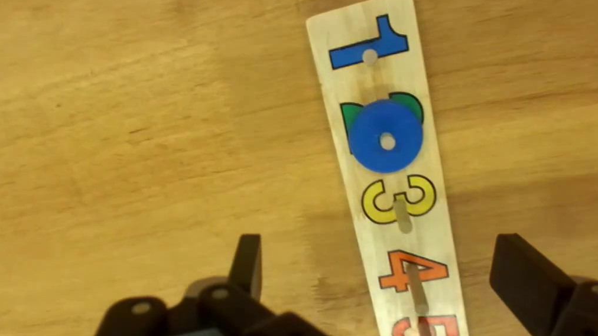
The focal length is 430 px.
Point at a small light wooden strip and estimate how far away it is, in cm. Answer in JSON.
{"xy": [415, 241], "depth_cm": 25.6}
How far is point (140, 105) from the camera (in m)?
0.246
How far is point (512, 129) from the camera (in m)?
0.233
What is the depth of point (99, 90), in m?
0.245
